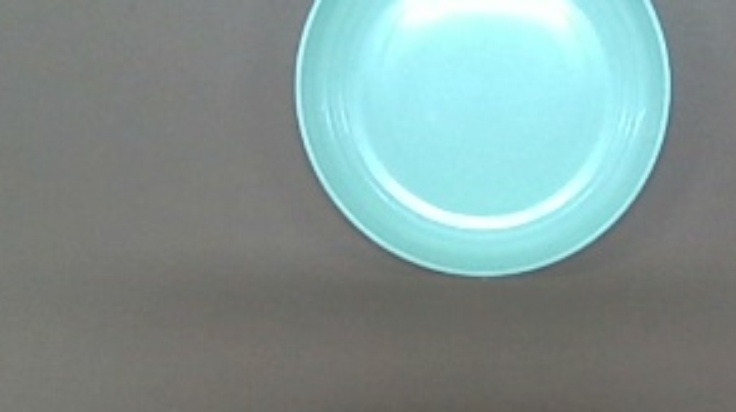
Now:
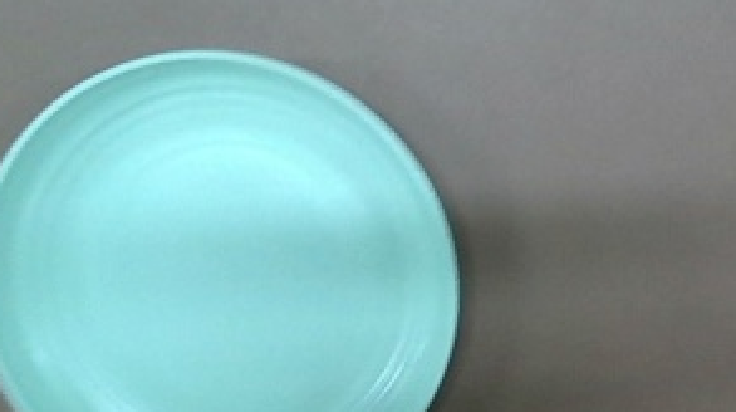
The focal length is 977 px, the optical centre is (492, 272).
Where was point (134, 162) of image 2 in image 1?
out of view
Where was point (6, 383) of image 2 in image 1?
[315, 148]
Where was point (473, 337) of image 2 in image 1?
[668, 149]
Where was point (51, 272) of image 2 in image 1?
[350, 68]
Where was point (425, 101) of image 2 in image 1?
out of view
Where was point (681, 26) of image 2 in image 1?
out of view
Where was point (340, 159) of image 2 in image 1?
out of view
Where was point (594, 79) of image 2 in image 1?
out of view
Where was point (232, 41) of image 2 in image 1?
out of view
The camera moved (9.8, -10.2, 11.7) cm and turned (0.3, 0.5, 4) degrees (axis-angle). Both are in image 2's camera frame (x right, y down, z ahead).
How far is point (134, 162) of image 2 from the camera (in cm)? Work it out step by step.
In image 1: out of view, so can't triangulate
Depth ~ 40.7 cm
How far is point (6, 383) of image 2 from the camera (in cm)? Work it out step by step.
In image 1: (315, 148)
Lens distortion: small
Corrected for the turn = (315, 148) rotated by (-0.3, -0.5, -4) degrees = (298, 166)
Disparity in x = 298 - 6 = 292 px
Pixels from centre = 298 - 492 = -194 px
Depth = (focal length * move right - pixels from centre * move ahead) / disparity = (977 * 9.8 - (-194) * 11.7) / 292 = (9574.6 - (-2269.8)) / 292 = 11844.4 / 292 = 40.6 cm
